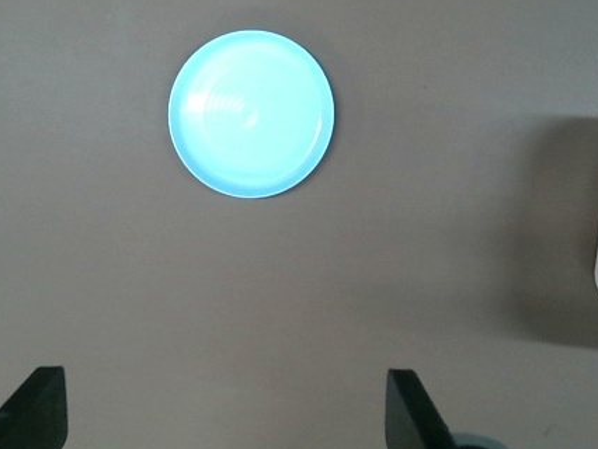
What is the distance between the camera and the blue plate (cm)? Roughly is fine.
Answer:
62 centimetres
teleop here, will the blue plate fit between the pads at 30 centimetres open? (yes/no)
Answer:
yes
